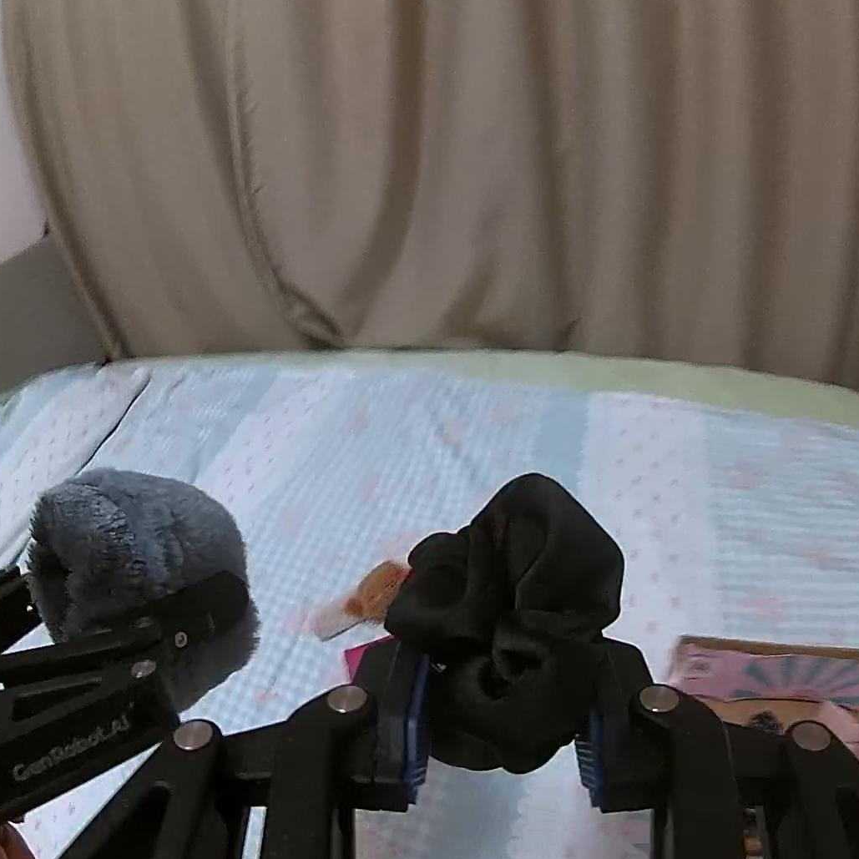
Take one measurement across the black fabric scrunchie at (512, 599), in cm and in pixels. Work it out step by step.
Physical size ≈ 4.3 cm
Opposite edges: (399, 590), (600, 652)
Size in pixels = √((600 − 399)² + (652 − 590)²) = 210 px
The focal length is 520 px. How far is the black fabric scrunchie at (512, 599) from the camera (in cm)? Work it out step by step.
Distance = focal length × physical size / size in pixels = 520 × 4.3 / 210 = 10.6 cm
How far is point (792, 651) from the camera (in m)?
0.349
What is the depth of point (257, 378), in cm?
89.4
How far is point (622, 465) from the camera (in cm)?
64.9
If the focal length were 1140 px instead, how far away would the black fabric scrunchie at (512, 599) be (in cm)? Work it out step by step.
Distance = focal length × physical size / size in pixels = 1140 × 4.3 / 210 = 23.3 cm
